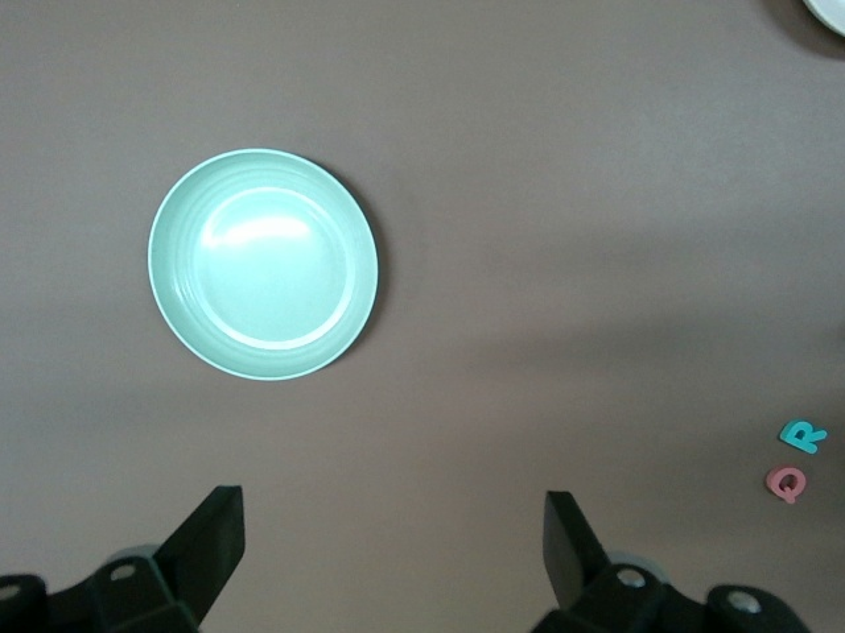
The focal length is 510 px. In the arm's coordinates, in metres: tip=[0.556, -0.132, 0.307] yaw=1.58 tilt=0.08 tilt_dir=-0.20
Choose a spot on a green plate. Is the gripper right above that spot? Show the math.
Green plate: at (266, 264)
Spot straight below the gripper: (420, 333)
Offset right in the picture: about -0.138 m
Offset up in the picture: about 0.067 m
Picture right, in the arm's axes = (cos(yaw), sin(yaw)) = (cos(1.58), sin(1.58)) = (-0.009, 1.000)
Picture up, in the arm's axes = (-sin(yaw), cos(yaw)) = (-1.000, -0.009)
Move = offset right * picture right + offset up * picture up = -0.138 * (-0.009, 1.000) + 0.067 * (-1.000, -0.009) = (-0.066, -0.139) m
New position = tip + move = (0.556, -0.132) + (-0.066, -0.139) = (0.490, -0.271) m
Length of the move = sqrt((-0.066)^2 + (-0.139)^2) = 0.154 m
Lined up (within 0.02 m)? 0.154 >= 0.02, so no
